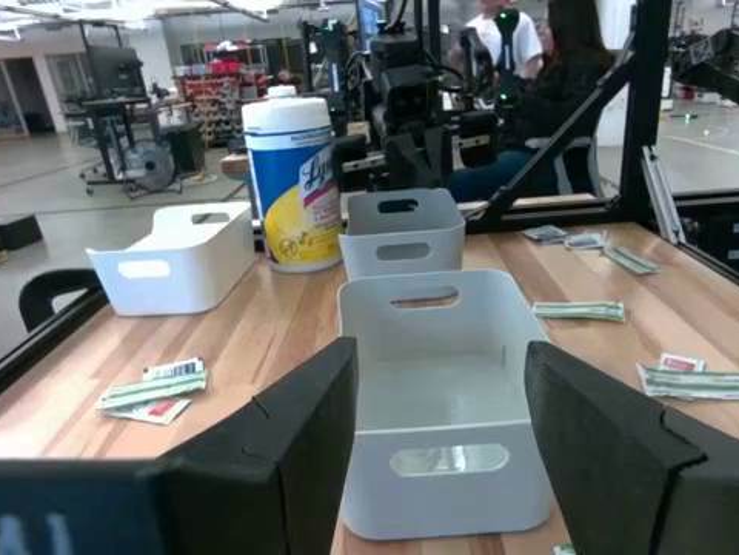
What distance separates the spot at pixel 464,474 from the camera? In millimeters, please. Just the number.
259
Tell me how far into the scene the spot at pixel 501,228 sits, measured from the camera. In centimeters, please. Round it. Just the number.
80
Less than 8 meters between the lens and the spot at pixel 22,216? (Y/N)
Y
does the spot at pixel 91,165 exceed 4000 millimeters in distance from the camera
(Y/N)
Y
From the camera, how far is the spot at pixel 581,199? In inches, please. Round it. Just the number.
32
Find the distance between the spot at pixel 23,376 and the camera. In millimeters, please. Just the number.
517
